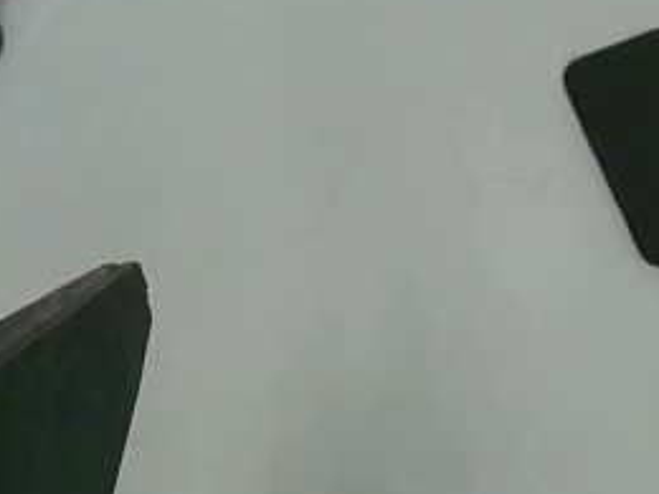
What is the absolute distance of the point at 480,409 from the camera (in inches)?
19.64

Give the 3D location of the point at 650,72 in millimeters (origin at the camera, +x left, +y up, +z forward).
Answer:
(-186, 101, 554)

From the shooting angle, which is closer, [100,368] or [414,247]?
[100,368]

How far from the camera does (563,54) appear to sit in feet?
1.956

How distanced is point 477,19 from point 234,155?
0.182 m

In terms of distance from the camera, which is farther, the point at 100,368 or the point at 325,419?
the point at 325,419

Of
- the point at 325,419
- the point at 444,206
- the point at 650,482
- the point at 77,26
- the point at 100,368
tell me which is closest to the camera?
the point at 100,368

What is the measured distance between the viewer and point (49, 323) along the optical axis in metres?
0.121

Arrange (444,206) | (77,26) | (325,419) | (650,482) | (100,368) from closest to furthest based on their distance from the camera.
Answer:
(100,368) < (650,482) < (325,419) < (444,206) < (77,26)

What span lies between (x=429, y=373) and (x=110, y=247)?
23.8 cm

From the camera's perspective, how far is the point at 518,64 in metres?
0.604

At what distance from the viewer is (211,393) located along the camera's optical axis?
0.562 meters

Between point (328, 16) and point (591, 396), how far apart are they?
1.109 ft

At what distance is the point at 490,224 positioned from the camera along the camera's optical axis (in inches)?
21.78

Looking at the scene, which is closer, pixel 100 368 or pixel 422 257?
pixel 100 368

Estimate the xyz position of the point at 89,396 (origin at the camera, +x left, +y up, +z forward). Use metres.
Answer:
(0.030, -0.019, 0.131)

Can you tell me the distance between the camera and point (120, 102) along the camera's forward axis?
0.715 metres

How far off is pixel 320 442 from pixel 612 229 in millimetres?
190

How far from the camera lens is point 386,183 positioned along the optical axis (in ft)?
1.947

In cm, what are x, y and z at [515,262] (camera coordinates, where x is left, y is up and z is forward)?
(-10.2, -0.8, 53.4)

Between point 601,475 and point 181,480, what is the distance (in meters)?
0.220

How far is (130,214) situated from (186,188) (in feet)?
0.130

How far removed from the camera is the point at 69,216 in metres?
0.673
